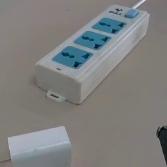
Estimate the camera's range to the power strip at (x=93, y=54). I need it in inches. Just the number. 10.8
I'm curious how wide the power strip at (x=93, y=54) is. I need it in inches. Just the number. 2.5
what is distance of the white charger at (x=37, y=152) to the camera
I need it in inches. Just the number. 7.4
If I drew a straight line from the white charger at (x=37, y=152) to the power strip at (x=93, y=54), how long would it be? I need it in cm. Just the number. 13.8
